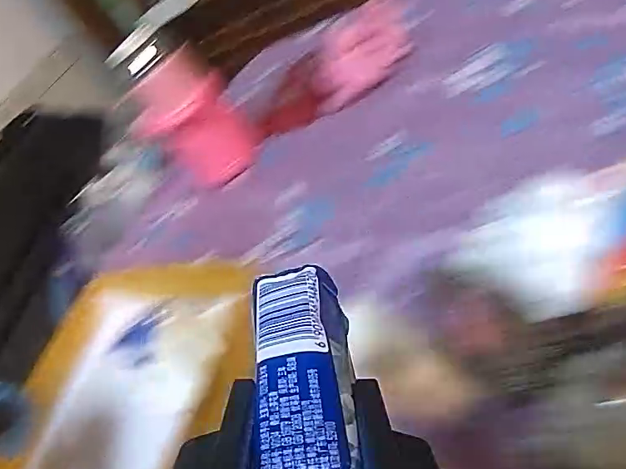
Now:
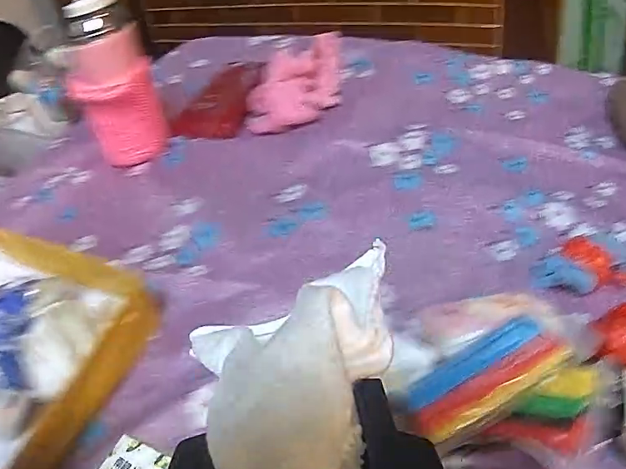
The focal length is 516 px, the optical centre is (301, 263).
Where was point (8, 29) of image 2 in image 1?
[85, 120]
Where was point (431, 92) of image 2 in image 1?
[486, 12]
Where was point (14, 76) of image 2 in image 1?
[106, 157]
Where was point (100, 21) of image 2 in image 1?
[149, 52]
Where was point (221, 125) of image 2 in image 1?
[303, 114]
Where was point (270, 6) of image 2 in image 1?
[320, 6]
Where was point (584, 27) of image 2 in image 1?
out of view
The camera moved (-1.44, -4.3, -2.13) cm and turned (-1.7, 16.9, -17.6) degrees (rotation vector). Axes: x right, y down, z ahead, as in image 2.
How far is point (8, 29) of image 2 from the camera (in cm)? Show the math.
Match in image 1: (85, 120)
Lens distortion: too large to triangulate
Depth ≈ 125.1 cm
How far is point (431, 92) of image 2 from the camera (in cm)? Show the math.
Match in image 1: (486, 12)
Lens distortion: too large to triangulate
Depth ≈ 54.3 cm
